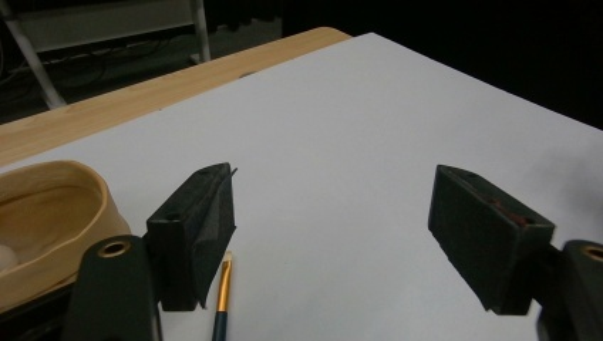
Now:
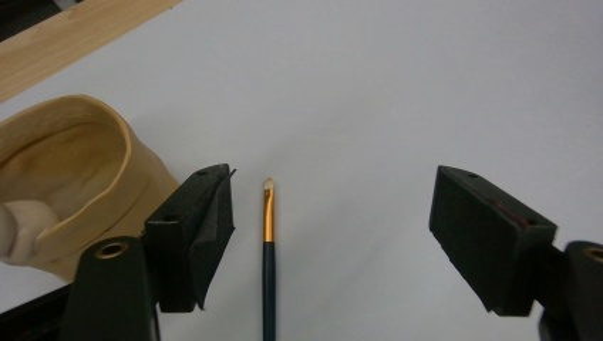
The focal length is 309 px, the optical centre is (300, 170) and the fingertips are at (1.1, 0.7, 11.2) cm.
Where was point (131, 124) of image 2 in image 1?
[110, 189]
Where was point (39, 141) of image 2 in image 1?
[15, 200]
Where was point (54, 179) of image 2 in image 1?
[16, 241]
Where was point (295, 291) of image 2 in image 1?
out of view
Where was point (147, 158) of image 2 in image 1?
[117, 219]
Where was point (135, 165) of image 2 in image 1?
[107, 219]
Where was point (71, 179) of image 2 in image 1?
[34, 242]
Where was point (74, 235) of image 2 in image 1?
[28, 282]
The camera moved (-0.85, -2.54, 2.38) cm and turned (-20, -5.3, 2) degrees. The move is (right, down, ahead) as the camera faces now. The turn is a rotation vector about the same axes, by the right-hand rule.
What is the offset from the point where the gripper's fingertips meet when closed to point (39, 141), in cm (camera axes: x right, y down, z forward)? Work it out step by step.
Same point in image 1: (15, 200)
Lens distortion: small
Corrected for the turn = (15, 200) rotated by (20, 5.3, -2) degrees = (58, 101)
Disparity in y = 101 - 141 = -40 px
Pixels from centre = 101 - 170 = -69 px
Depth = (focal length * move down - pixels from centre * move ahead) / disparity = (309 * (-2.54) - (-69) * 2.38) / (-40) = (-784.86 - (-164.22)) / (-40) = -620.64 / (-40) = 15.5 cm
Right of the camera: about -13.3 cm
Down from the camera: about -1.5 cm
From the fingertips = (right, down, depth) - fingertips = (-13.3, -1.5, 15.5) - (1.1, 0.7, 11.2) = (-14.4, -2.2, 4.3) cm
Between the fingers? no
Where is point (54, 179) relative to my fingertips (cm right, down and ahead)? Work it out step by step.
Same point in image 1: (16, 241)
Lens distortion: small
Corrected for the turn = (16, 241) rotated by (20, 5.3, -2) degrees = (71, 139)
Disparity in y = 139 - 179 = -40 px
Pixels from centre = 139 - 170 = -31 px
Depth = (focal length * move down - pixels from centre * move ahead) / disparity = (309 * (-2.54) - (-31) * 2.38) / (-40) = (-784.86 - (-73.78)) / (-40) = -711.08 / (-40) = 17.8 cm
Right of the camera: about -14.3 cm
Down from the camera: about 0.6 cm
From the fingertips = (right, down, depth) - fingertips = (-14.3, 0.6, 17.8) - (1.1, 0.7, 11.2) = (-15.4, -0.1, 6.6) cm
Between the fingers? no
